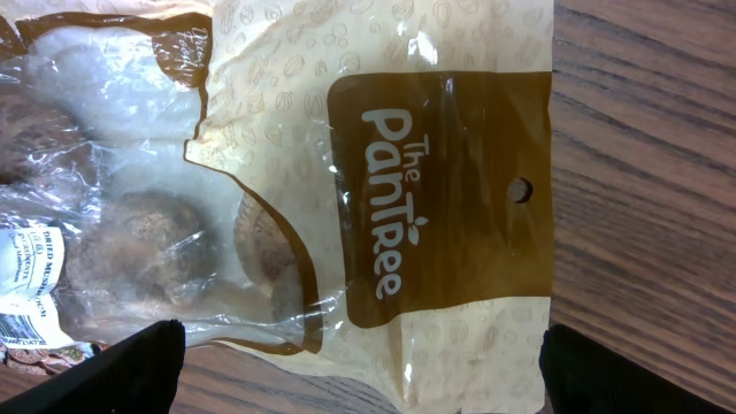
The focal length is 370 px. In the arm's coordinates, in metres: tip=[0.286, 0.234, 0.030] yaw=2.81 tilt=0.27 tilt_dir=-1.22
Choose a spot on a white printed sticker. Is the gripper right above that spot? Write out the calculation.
White printed sticker: at (31, 246)
Going straight down, the gripper lands at: (371, 321)
Offset right in the image ~ -0.120 m
Offset up in the image ~ 0.013 m
Image right, in the arm's axes = (cos(yaw), sin(yaw)) = (cos(2.81), sin(2.81)) = (-0.946, 0.326)
Image up, in the arm's axes = (-sin(yaw), cos(yaw)) = (-0.326, -0.946)
Move = offset right * image right + offset up * image up = -0.120 * (-0.946, 0.326) + 0.013 * (-0.326, -0.946) = (0.109, -0.051) m
Goal = tip + move = (0.286, 0.234) + (0.109, -0.051) = (0.395, 0.183) m
Length of the move = sqrt(0.109**2 + (-0.051)**2) = 0.120 m
Lined up (within 0.02 m)? 0.120 >= 0.02, so no
